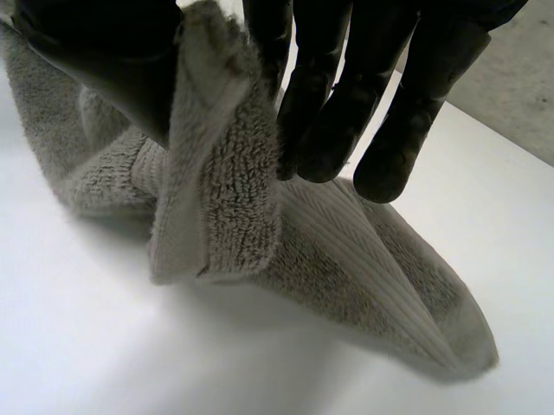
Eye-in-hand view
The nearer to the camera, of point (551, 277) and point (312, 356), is point (312, 356).
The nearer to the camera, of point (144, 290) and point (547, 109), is point (144, 290).
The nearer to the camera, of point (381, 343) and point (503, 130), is point (381, 343).
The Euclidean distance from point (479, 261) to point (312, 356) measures 19.8 cm.
